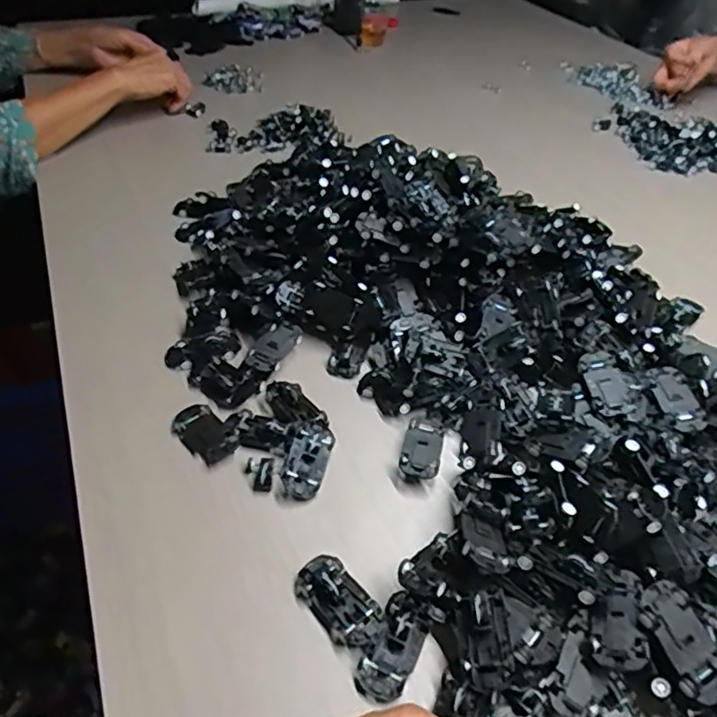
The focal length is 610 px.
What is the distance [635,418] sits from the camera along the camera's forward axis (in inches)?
18.88

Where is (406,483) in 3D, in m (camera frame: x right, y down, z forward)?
(0.037, 0.095, 0.463)

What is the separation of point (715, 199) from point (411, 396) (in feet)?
1.94

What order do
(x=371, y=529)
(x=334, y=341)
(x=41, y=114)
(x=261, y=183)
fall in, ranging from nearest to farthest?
(x=371, y=529), (x=334, y=341), (x=261, y=183), (x=41, y=114)

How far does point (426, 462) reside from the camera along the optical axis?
462 millimetres

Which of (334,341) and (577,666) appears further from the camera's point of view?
(334,341)

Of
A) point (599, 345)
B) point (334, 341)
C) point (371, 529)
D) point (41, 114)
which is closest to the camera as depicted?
point (371, 529)

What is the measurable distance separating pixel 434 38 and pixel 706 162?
2.136 ft

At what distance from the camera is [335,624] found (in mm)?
379

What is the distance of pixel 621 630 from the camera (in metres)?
0.35

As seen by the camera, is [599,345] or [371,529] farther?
[599,345]

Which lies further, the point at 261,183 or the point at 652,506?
the point at 261,183

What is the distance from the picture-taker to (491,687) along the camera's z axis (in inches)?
13.36

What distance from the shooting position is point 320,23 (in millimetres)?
1298

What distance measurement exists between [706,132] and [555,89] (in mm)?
278

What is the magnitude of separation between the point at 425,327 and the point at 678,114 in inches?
30.06

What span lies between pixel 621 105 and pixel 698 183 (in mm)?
259

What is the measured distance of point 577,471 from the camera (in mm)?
436

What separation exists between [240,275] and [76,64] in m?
0.85

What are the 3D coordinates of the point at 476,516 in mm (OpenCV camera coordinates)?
(79, 106, 406)

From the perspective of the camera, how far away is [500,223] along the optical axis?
22.81 inches

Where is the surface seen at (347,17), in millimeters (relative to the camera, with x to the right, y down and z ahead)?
(-23, -698, 1242)

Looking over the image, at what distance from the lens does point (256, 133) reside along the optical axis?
890mm
